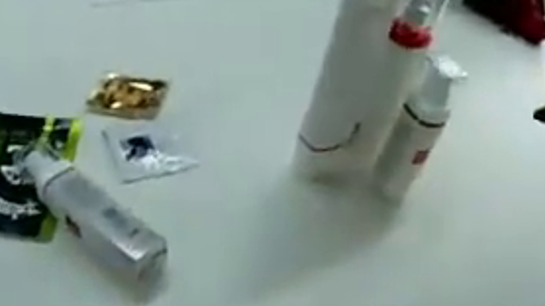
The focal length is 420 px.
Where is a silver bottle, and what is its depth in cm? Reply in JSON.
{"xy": [99, 214], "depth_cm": 22.9}
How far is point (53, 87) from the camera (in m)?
0.360
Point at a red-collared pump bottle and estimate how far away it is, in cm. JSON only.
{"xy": [400, 83], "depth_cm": 28.3}
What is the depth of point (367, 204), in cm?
31.0
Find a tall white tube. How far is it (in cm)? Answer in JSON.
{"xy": [347, 71], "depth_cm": 25.7}
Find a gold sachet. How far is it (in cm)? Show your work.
Position in the image: (126, 95)
Opposite edges: (93, 92), (163, 101)
Apparent size = sqrt((163 - 93)^2 + (101 - 92)^2) = 71 px
Actual size: about 6.5 cm
Distance from the camera = focal length * actual size / apparent size = 420 * 6.5 / 71 = 38.5 cm
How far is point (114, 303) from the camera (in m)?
0.219
